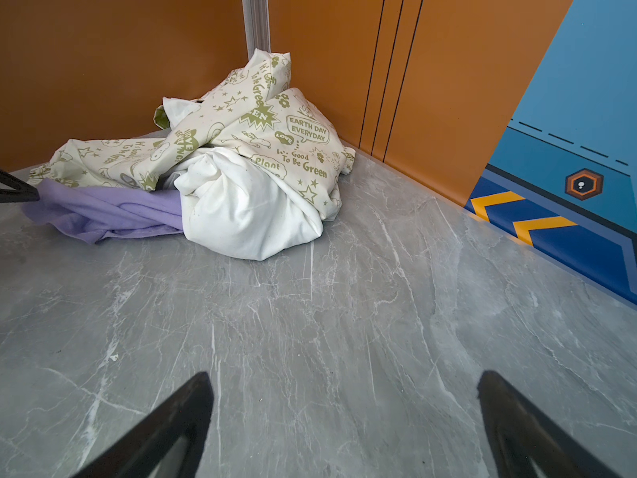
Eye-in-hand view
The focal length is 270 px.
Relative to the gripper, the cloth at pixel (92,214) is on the left.
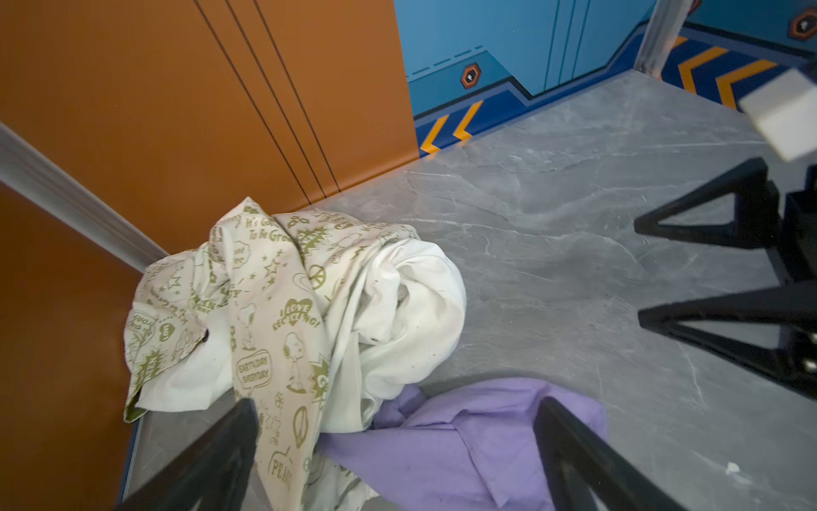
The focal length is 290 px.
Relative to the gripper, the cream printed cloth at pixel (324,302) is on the left.
